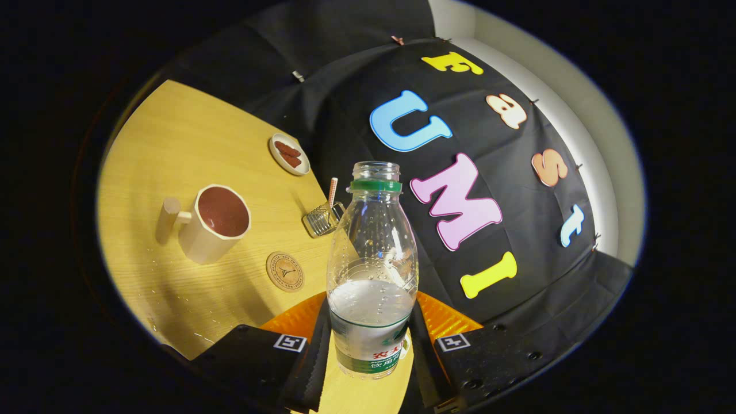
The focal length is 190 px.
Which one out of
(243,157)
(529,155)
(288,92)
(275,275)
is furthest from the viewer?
(288,92)

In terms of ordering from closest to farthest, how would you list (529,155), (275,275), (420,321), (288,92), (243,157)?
(420,321) < (275,275) < (243,157) < (529,155) < (288,92)

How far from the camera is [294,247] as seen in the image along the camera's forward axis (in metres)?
0.412

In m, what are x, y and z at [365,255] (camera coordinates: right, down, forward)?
(-0.004, 0.025, 0.098)

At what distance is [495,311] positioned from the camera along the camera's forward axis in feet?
2.147

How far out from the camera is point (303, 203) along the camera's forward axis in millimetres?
579

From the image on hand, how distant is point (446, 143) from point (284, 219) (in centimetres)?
68.1

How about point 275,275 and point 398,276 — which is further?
point 275,275

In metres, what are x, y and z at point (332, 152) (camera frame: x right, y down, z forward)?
(-0.187, -0.323, 0.795)

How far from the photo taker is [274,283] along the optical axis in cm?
29.6

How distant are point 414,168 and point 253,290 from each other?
27.23 inches

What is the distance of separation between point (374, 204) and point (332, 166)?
751mm

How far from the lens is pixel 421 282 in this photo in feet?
2.355

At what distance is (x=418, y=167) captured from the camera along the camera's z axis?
28.00 inches

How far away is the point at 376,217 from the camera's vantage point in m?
0.102

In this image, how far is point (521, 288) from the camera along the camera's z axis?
62.8 centimetres

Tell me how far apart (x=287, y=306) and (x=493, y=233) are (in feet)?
2.483

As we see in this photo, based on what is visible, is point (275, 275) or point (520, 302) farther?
point (520, 302)

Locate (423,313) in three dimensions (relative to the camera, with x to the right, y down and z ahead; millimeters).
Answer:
(32, 72, 102)

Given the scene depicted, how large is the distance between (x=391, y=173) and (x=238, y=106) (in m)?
1.165

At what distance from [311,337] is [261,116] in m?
1.197

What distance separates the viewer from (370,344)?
9.6cm

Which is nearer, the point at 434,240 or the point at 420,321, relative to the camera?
the point at 420,321
